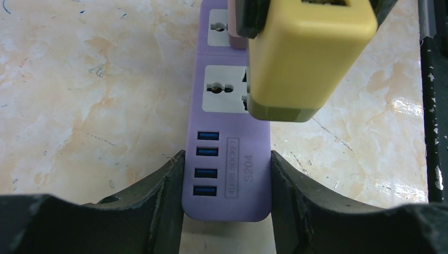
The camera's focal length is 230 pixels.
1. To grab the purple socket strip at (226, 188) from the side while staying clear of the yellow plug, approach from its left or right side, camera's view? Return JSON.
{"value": "left"}
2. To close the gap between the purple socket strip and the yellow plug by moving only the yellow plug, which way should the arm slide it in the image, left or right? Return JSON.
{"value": "left"}
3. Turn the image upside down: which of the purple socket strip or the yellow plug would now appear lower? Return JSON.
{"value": "the yellow plug"}
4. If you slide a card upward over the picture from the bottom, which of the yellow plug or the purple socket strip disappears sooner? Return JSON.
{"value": "the purple socket strip"}
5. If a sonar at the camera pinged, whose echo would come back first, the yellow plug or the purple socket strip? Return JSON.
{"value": "the yellow plug"}
